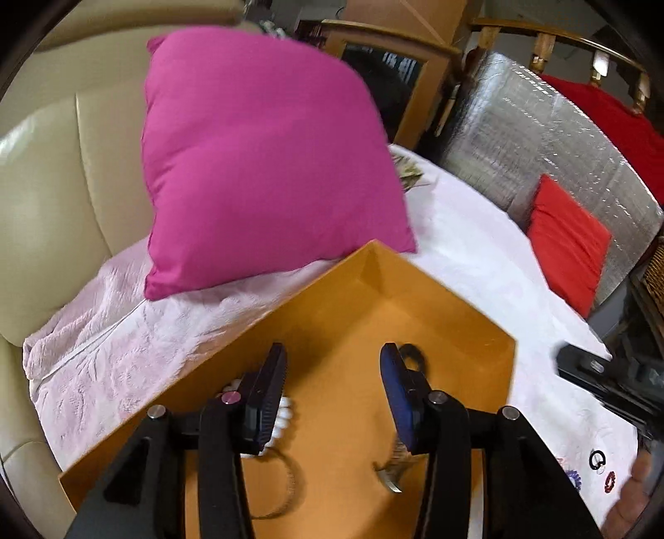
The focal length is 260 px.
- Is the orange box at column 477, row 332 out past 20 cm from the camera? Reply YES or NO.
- YES
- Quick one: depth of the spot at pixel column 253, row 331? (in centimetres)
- 17 cm
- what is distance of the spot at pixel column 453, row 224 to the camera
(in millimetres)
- 469 mm
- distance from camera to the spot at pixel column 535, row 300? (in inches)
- 16 in
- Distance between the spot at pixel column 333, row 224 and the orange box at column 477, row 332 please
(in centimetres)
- 20 cm
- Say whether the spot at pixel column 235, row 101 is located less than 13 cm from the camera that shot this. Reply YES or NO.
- NO
